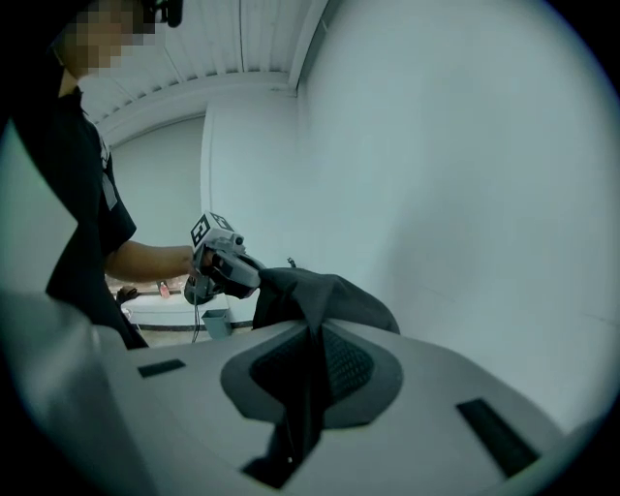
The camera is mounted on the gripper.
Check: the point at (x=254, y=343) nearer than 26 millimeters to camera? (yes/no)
No
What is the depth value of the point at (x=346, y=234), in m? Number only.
0.84
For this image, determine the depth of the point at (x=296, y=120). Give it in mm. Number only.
1302
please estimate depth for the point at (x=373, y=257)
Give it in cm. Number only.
63
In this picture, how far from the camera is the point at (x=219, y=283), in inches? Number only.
10
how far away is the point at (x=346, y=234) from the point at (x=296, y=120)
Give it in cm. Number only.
143
